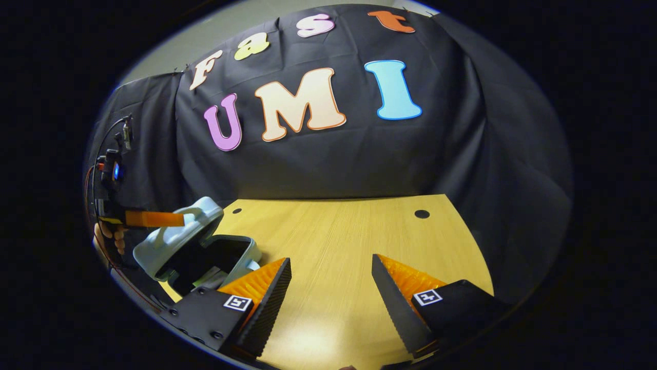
depth at the point at column 236, row 85 ... 0.56 meters
the bare wooden table seen at column 333, row 230 z-depth ... 0.53 meters
measured depth of the pale green skin care product seen at column 207, row 280 ... 0.33 meters
depth to the point at column 366, row 76 ... 0.49 meters
